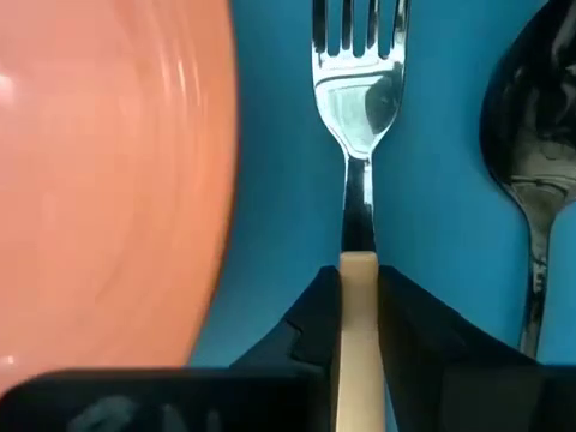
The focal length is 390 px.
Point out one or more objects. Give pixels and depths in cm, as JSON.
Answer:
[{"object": "fork", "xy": [355, 72], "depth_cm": 10.5}, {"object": "dark spoon", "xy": [565, 109], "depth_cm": 9.2}]

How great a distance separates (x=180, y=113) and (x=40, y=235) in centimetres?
6.8

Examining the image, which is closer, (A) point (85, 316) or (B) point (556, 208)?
(B) point (556, 208)

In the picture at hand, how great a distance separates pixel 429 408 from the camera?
0.065 m

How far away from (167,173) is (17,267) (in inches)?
2.71

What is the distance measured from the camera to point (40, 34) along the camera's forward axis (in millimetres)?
129

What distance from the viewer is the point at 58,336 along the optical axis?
13.6 centimetres

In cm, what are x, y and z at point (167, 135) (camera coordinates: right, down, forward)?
(-3.5, -2.4, 11.9)

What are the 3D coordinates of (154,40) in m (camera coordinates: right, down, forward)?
(-0.039, -0.051, 0.117)

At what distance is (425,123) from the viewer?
0.108m

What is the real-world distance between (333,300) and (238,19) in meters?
0.086

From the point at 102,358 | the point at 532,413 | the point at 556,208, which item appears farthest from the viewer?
the point at 102,358

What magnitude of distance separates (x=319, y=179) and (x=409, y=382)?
0.206 ft

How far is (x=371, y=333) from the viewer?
0.343 ft

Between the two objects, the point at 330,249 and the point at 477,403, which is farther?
the point at 330,249

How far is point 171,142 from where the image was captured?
0.119 metres

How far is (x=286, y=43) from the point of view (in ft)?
0.371

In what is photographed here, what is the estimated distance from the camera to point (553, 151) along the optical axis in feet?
0.314
